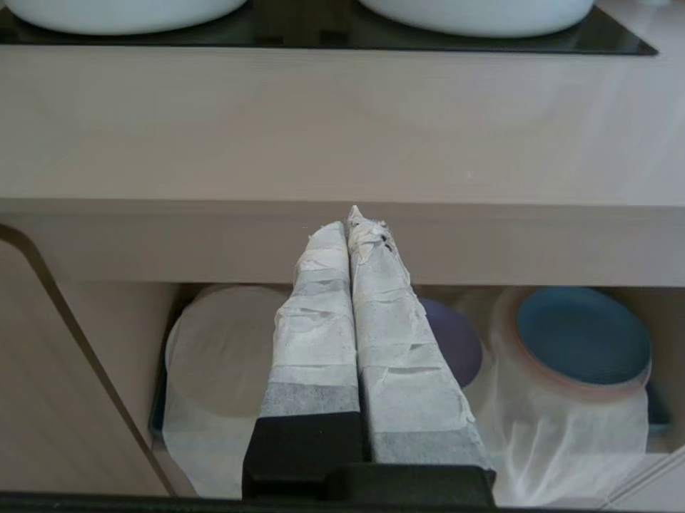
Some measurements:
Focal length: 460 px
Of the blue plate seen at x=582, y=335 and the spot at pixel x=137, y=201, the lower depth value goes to the spot at pixel x=137, y=201.
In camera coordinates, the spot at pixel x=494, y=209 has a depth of 34 centimetres.
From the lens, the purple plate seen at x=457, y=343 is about 74 centimetres away.
